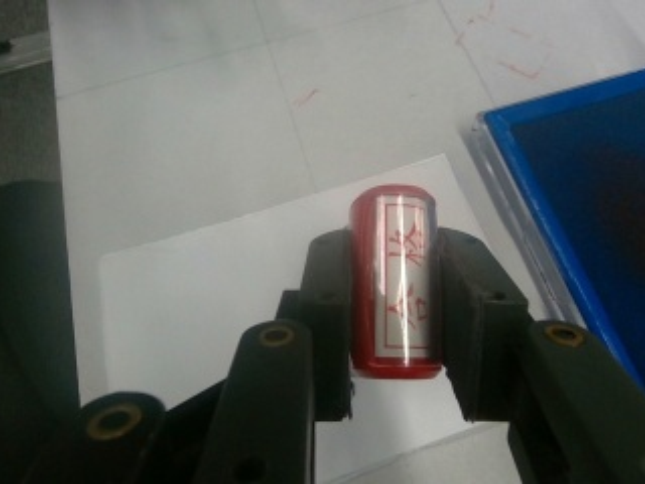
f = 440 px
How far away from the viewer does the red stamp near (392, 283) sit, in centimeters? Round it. Depth: 9 centimeters.
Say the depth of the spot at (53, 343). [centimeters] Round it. I'd estimate 27 centimeters.
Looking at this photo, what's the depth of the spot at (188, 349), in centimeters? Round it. Close to 17 centimeters.
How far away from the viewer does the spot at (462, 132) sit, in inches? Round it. Roughly 8 inches from the viewpoint.
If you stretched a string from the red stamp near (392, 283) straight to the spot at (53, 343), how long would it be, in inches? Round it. Somewhere around 10 inches.
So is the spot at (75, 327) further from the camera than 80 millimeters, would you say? yes
